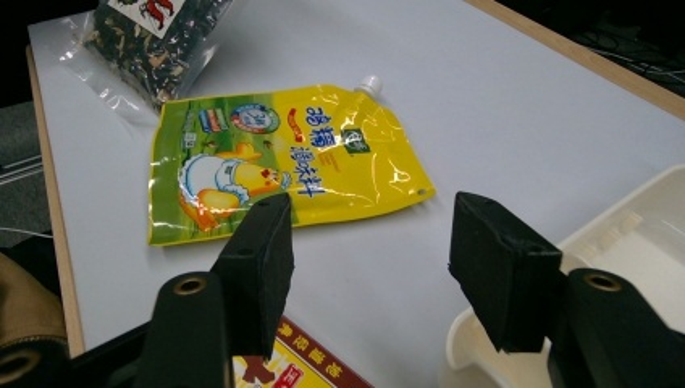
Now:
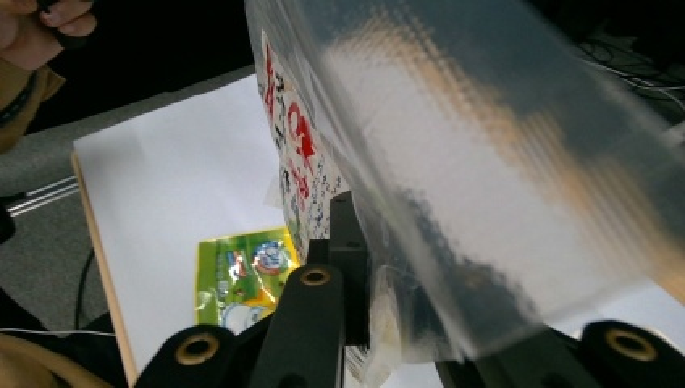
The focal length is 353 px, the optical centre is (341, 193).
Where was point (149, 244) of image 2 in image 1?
[105, 115]
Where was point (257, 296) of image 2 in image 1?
[234, 150]
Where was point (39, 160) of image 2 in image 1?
[20, 136]
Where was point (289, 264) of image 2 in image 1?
[278, 127]
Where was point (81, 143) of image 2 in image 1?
[37, 26]
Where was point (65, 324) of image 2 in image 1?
hidden
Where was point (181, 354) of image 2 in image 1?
on the gripper
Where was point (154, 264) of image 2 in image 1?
[108, 132]
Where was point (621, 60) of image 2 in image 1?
[626, 48]
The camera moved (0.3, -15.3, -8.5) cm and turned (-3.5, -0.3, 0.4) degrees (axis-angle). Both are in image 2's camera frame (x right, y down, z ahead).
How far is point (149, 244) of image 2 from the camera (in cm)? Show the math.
In image 1: (105, 115)
Lens distortion: small
Without the rotation = (105, 115) rotated by (3.5, 0.3, -0.4) degrees = (103, 94)
Shift in y = 94 - 244 = -150 px
Pixels from centre = 94 - 193 = -99 px
Depth = (focal length * move down - pixels from centre * move ahead) / shift = (353 * (-15.3) - (-99) * (-8.5)) / (-150) = (-5400.9 - 841.5) / (-150) = -6242.4 / (-150) = 41.6 cm
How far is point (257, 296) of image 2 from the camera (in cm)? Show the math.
In image 1: (234, 150)
Lens distortion: small
Without the rotation = (234, 150) rotated by (3.5, 0.3, -0.4) degrees = (235, 129)
Shift in y = 129 - 296 = -167 px
Pixels from centre = 129 - 193 = -64 px
Depth = (focal length * move down - pixels from centre * move ahead) / shift = (353 * (-15.3) - (-64) * (-8.5)) / (-167) = (-5400.9 - 544) / (-167) = -5944.9 / (-167) = 35.6 cm
